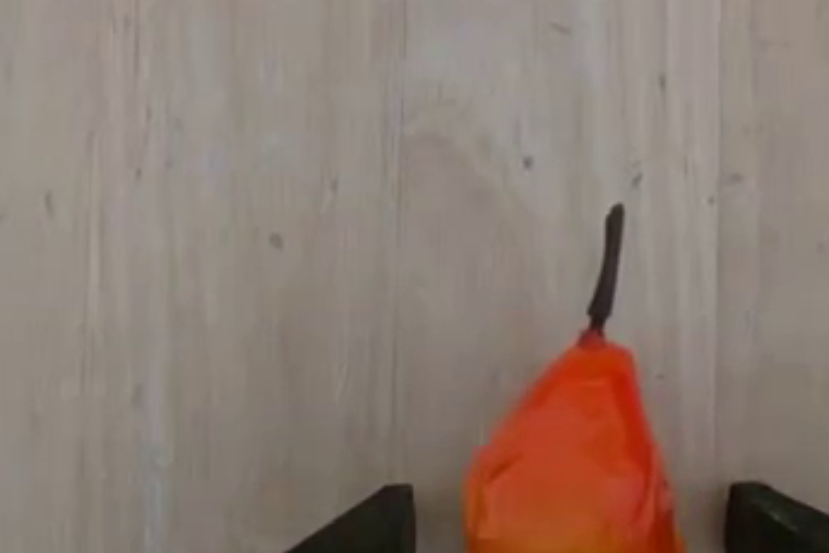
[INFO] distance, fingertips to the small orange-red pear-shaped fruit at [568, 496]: 2.0 centimeters.
